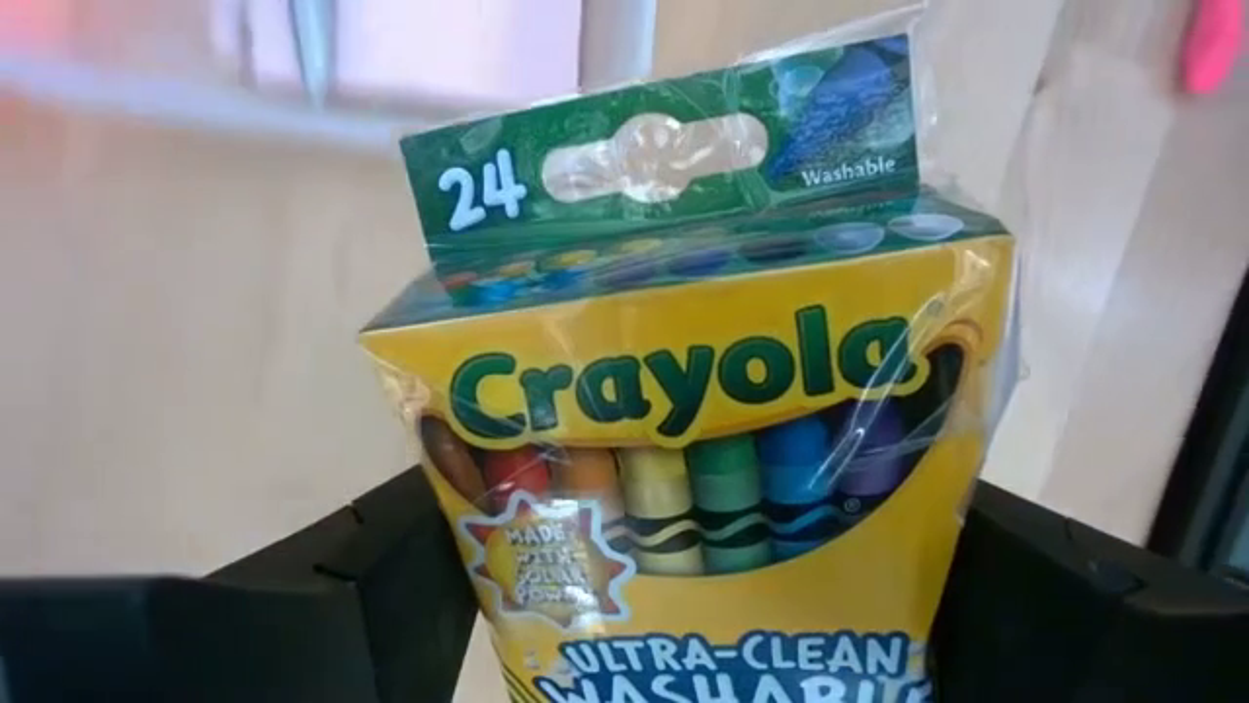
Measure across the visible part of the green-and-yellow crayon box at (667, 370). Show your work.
Physical size: about 7.2 cm
Edges: (381, 370), (1009, 370)
Size in the image = 1009 - 381 = 628 px
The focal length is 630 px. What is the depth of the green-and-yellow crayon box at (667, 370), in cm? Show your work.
Depth = focal length * physical size / size in the image = 630 * 7.2 / 628 = 7.2 cm
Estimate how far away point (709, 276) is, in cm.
6.9
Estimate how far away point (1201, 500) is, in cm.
21.1
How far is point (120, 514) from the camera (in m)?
0.170
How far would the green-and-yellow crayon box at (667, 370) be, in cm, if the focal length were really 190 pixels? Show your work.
Depth = focal length * physical size / size in the image = 190 * 7.2 / 628 = 2.2 cm
